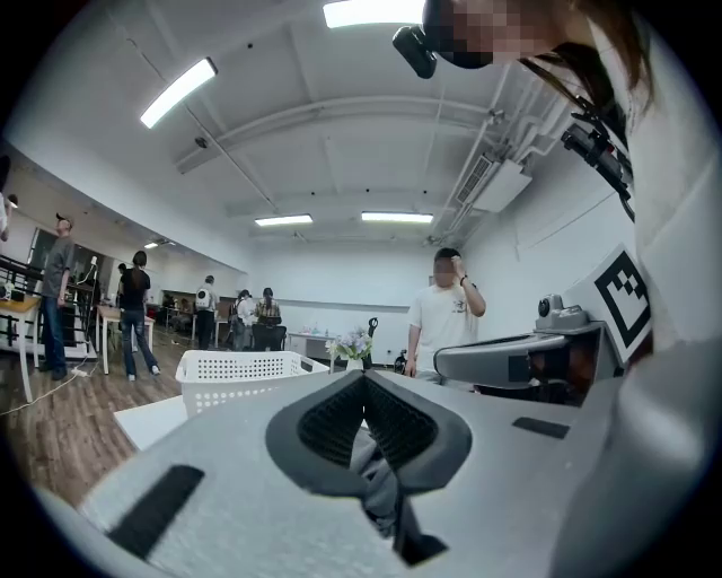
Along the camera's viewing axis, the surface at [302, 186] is two hundred ninety-two centimetres out.
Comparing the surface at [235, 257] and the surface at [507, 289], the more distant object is the surface at [235, 257].
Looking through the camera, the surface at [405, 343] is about three hundred eighty-two centimetres away.
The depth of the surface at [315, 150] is two hundred fifteen centimetres.
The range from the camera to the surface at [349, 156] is two hundred twenty-five centimetres.
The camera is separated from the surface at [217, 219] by three hundred seven centimetres.
